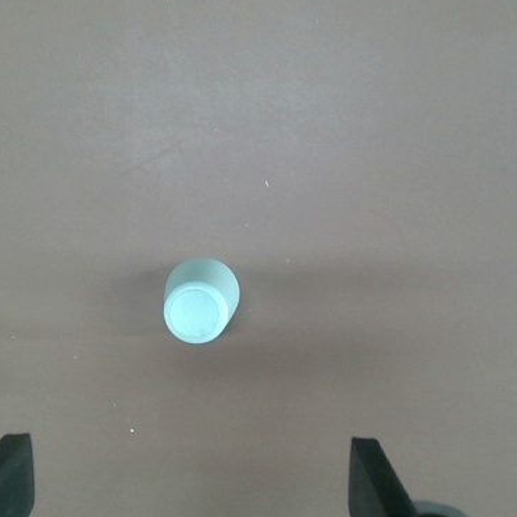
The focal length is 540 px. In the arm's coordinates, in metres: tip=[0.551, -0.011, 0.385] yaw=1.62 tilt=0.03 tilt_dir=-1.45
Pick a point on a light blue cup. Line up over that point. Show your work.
Light blue cup: pixel (203, 291)
Spot straight below the gripper: (228, 271)
Gap right in the picture ~ -0.019 m
Gap up in the picture ~ -0.006 m
Picture right, in the arm's axes = (cos(yaw), sin(yaw)) = (cos(1.62), sin(1.62)) = (-0.049, 0.999)
Picture up, in the arm's axes = (-sin(yaw), cos(yaw)) = (-0.999, -0.049)
Move = gap right * picture right + gap up * picture up = -0.019 * (-0.049, 0.999) + (-0.006) * (-0.999, -0.049) = (0.007, -0.019) m
Goal = tip + move = (0.551, -0.011) + (0.007, -0.019) = (0.558, -0.030) m
Distance to move = sqrt(0.007**2 + (-0.019)**2) = 0.02025 m
Already lined up (within 0.02 m)? 0.02025 >= 0.02, so no
